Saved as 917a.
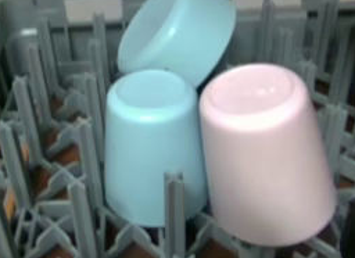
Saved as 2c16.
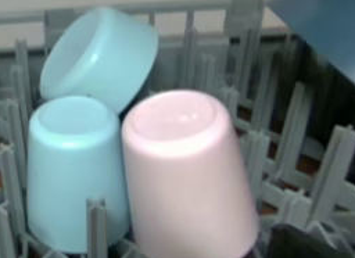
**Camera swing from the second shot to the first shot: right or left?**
Left.

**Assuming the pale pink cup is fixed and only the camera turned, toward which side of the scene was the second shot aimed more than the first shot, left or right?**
Right.

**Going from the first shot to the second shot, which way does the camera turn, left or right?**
Right.

